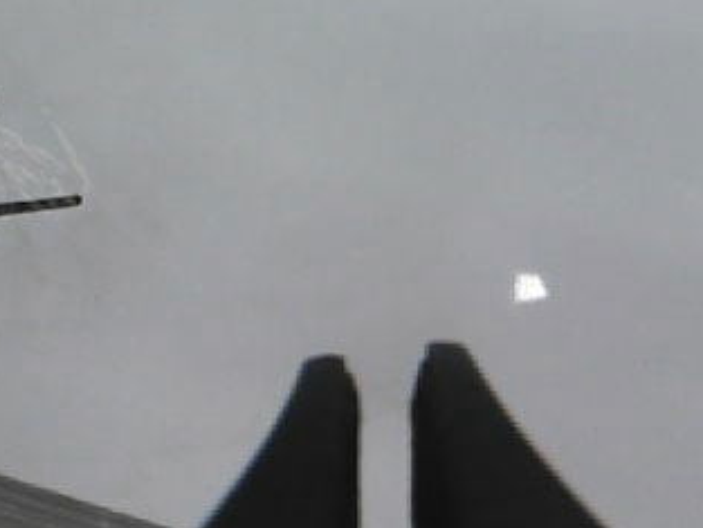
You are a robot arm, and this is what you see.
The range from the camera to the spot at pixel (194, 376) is 31.5 cm.
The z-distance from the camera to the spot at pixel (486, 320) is 29.2 cm.
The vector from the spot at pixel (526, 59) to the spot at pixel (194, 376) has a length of 12.7 cm.
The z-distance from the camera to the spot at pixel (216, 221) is 31.0 cm.
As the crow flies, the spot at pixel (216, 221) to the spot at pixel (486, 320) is 8.0 cm.
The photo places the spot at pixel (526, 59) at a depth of 28.4 cm.
